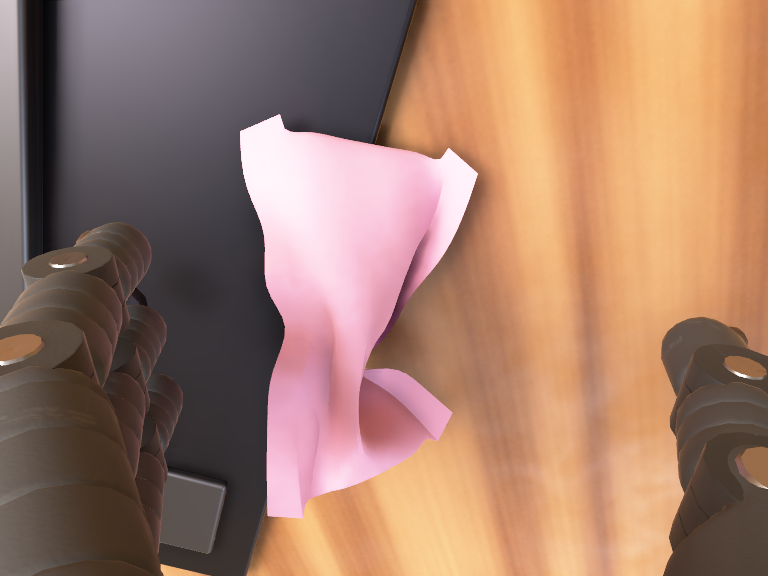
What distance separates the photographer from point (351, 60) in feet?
0.49

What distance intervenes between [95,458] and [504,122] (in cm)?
14.9

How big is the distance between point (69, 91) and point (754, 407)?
20.0 centimetres

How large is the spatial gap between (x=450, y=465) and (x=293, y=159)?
0.517ft

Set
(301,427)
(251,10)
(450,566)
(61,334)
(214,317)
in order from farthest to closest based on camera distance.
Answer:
(450,566) > (214,317) > (301,427) > (251,10) > (61,334)

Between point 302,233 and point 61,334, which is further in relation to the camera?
point 302,233

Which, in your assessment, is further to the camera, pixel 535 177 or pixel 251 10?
pixel 535 177

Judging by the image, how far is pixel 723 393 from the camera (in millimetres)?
100

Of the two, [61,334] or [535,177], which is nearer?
[61,334]

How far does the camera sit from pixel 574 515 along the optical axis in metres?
0.24

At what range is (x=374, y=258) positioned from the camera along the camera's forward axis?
15.1 cm

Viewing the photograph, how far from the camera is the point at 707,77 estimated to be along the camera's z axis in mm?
156

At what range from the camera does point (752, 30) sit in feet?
0.49

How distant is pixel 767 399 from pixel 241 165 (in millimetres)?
153

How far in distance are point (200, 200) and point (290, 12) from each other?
0.220 feet

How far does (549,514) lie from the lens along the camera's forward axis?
0.24m

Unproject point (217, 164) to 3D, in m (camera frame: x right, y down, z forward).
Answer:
(-0.055, -0.041, 0.166)

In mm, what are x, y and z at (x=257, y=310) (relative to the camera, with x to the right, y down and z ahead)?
(-48, 9, 190)

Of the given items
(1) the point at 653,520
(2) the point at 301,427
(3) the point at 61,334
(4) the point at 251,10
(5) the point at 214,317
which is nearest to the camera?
(3) the point at 61,334

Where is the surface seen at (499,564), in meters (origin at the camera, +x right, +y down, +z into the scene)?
(0.060, 0.144, 0.261)

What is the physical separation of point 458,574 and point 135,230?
24.2cm

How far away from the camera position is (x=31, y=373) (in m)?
0.07

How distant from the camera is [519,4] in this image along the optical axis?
0.15 meters
